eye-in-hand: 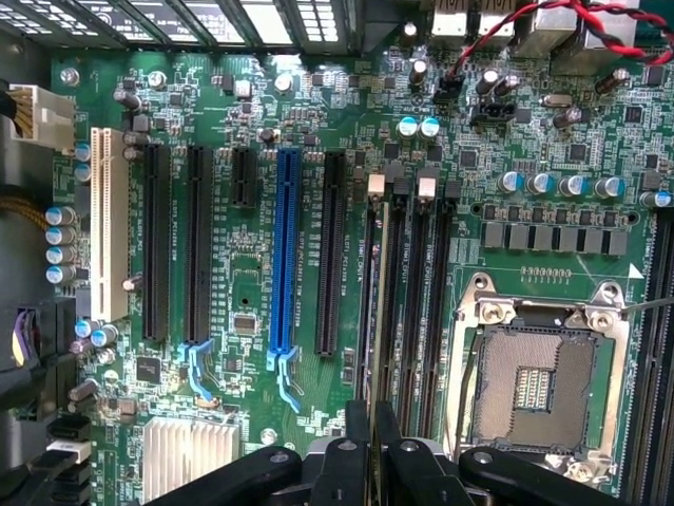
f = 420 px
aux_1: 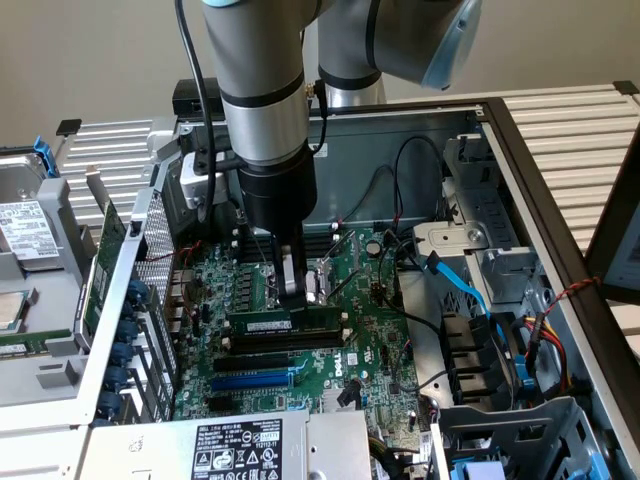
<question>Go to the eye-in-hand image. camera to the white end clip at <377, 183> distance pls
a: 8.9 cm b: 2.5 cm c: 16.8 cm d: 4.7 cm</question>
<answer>c</answer>
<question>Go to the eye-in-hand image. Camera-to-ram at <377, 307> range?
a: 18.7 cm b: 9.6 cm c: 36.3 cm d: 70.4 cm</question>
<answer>a</answer>
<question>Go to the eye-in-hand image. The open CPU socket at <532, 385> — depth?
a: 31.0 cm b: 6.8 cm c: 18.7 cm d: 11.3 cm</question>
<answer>c</answer>
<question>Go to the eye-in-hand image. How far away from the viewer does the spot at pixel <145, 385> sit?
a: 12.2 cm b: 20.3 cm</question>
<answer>b</answer>
